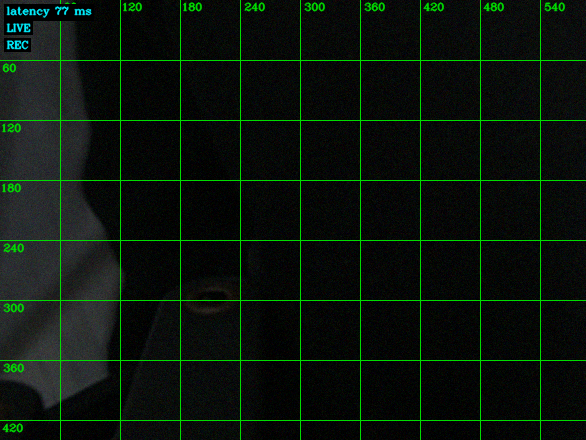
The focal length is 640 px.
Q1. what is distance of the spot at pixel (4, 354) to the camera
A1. Roughly 14.5 cm from the viewpoint.

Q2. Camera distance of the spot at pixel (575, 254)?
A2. 6.2 cm from the camera.

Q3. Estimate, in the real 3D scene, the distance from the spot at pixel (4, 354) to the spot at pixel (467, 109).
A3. Around 12.1 cm, point to point.

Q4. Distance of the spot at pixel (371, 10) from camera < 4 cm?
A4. no

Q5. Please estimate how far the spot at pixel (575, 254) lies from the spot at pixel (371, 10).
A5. They're about 3.3 cm apart.

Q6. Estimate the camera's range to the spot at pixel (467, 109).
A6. The camera is 6.3 cm from the spot at pixel (467, 109).

